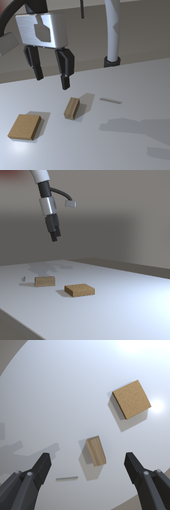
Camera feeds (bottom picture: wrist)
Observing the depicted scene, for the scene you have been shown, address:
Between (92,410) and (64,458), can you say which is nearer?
(92,410)

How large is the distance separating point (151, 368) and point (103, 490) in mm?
440

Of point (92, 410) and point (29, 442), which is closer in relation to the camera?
point (92, 410)

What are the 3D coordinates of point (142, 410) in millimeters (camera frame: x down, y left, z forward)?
(-39, -155, 266)

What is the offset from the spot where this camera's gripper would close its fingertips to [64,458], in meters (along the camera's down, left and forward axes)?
(0.067, 0.073, 0.216)

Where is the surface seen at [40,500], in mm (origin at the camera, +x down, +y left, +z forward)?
(350, 206, 392)

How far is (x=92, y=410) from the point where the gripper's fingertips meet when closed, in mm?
203

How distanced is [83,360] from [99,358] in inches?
2.03

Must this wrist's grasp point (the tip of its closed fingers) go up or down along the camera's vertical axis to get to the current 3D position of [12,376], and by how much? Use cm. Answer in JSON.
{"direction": "up", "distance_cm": 24.1}

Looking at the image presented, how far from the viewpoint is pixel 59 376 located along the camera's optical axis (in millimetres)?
317

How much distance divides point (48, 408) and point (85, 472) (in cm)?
24.2

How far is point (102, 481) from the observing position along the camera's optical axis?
0.330 metres

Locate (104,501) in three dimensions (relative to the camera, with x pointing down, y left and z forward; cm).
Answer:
(28.8, -7.2, 33.8)

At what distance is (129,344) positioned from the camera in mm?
268

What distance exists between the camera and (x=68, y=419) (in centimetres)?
32.7

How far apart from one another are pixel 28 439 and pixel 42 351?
33.0 cm

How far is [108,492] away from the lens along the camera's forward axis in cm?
33.1

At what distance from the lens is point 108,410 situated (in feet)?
0.999

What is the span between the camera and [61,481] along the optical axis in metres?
0.357

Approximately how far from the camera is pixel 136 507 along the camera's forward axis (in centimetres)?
103.8

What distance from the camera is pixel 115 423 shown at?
0.305 m

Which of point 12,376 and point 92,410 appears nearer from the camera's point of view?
point 92,410

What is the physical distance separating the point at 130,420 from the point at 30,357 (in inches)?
16.63

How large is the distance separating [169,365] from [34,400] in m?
0.482
